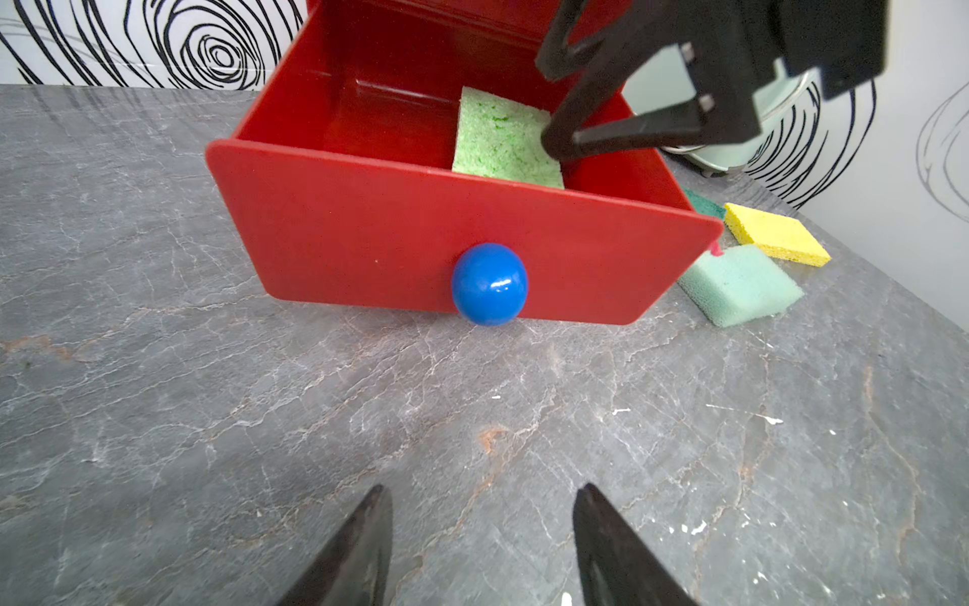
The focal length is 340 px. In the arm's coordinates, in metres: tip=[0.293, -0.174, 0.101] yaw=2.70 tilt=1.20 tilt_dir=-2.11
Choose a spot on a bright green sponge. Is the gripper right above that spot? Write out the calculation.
Bright green sponge: pixel (738, 285)
Spot straight below the gripper: (432, 550)
Error right in the picture ≈ 0.271 m
Error up in the picture ≈ 0.202 m
Picture right, in the arm's axes = (cos(yaw), sin(yaw)) = (cos(2.70), sin(2.70)) = (-0.904, 0.427)
Picture up, in the arm's axes = (-sin(yaw), cos(yaw)) = (-0.427, -0.904)
Move = error right × picture right + error up × picture up = 0.271 × (-0.904, 0.427) + 0.202 × (-0.427, -0.904) = (-0.331, -0.067) m
Goal = tip + move = (0.293, -0.174) + (-0.331, -0.067) = (-0.038, -0.241) m
Distance to move = √((-0.331)² + (-0.067)²) = 0.338 m
Lined up (within 0.02 m)? 0.338 ≥ 0.02, so no
